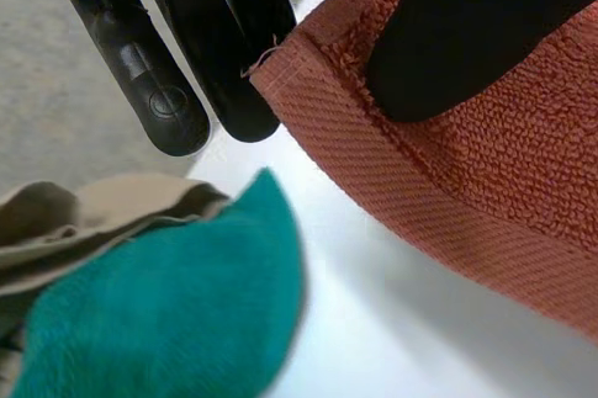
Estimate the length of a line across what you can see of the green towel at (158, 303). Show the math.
Real span ~ 12.5 cm
Edges: (36, 303), (299, 303)
Span in pixels = 299 - 36 = 263 px
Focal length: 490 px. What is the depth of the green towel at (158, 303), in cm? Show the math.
Depth = focal length * real span / span in pixels = 490 * 12.5 / 263 = 23.3 cm
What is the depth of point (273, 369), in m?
0.233
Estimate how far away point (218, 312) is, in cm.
23.0
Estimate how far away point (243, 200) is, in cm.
35.2
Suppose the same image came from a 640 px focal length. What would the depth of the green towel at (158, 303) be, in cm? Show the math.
Depth = focal length * real span / span in pixels = 640 * 12.5 / 263 = 30.4 cm
